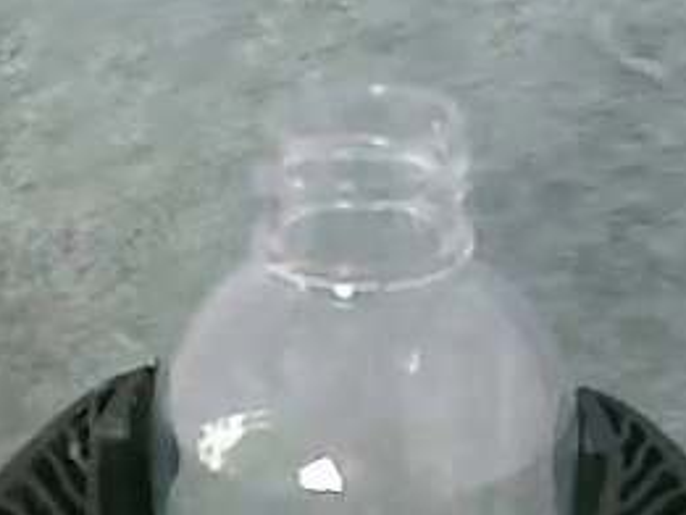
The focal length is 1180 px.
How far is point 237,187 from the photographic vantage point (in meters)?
0.357

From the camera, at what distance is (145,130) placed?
37.3 centimetres

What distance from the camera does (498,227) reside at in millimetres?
338

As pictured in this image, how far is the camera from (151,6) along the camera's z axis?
39.5 cm

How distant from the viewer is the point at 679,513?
4.54 inches

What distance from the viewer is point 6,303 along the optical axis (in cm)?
35.2

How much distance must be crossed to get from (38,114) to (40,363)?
0.288 feet

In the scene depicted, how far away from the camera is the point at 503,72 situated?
1.184 feet

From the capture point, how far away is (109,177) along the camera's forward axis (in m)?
0.367

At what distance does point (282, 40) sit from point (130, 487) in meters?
0.270

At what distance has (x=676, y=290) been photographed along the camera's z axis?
1.048 feet

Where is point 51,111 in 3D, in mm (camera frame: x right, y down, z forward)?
(-93, -47, 383)

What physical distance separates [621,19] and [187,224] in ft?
0.482

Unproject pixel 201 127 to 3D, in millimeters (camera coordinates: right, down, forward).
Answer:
(-44, -40, 370)

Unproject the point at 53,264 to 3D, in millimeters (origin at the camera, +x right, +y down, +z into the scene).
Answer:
(-85, 2, 355)

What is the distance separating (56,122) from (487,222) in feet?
0.468

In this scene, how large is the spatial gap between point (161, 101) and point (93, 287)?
0.067 metres
